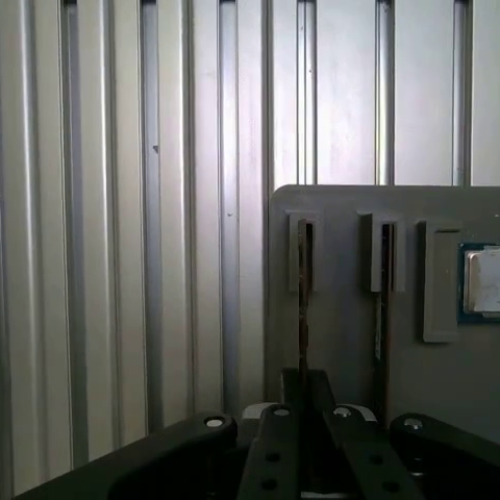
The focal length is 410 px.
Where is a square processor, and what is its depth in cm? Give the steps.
Position in the image: (496, 289)
Endpoints: (496, 321), (497, 245)
Size in pixels = sqrt((497 - 496)^2 + (321 - 245)^2) = 76 px
True size: about 3.6 cm
Distance = focal length * true size / size in pixels = 410 * 3.6 / 76 = 19.4 cm
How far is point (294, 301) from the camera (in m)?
0.201
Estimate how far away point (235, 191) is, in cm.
20.7
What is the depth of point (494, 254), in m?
0.189
